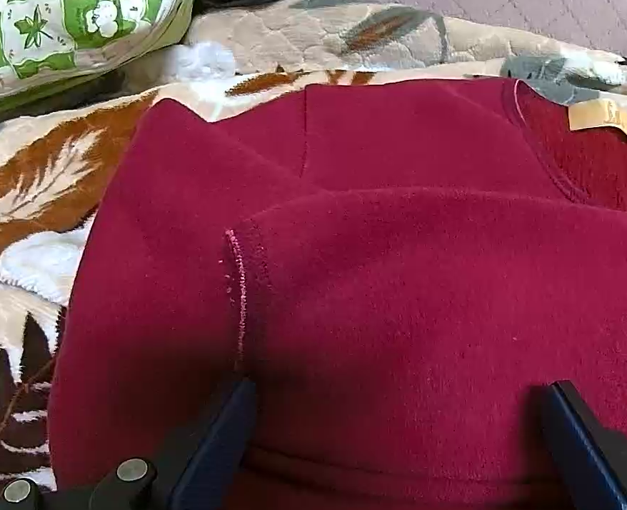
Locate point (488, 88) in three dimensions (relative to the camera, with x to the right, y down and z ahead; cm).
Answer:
(9.0, -9.1, 21.0)

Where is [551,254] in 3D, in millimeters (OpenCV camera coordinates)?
(75, -1, 126)

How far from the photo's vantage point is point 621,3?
237 mm

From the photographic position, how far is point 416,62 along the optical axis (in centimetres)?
27.9

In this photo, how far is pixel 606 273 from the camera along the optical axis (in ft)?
0.393

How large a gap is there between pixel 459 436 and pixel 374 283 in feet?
0.156

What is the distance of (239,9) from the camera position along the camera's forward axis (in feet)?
0.964

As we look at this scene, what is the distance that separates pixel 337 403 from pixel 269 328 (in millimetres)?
27

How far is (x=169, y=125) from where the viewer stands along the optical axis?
0.513 feet

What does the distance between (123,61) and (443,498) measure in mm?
282

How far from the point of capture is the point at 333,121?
0.644ft

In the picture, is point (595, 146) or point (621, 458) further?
point (595, 146)

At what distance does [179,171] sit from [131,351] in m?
0.063

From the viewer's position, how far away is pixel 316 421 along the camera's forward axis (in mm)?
104

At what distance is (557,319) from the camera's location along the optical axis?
113 mm

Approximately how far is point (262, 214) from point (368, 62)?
0.673 feet

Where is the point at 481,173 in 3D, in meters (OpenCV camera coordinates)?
(0.067, -0.034, 0.168)

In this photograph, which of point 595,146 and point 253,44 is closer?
point 595,146

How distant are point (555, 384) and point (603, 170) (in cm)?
13.5

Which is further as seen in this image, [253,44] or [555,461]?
[253,44]

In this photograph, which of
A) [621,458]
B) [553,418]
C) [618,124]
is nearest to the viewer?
[621,458]

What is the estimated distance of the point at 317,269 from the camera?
12.3 centimetres

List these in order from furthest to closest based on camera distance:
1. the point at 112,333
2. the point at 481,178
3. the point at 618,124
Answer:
the point at 618,124, the point at 481,178, the point at 112,333
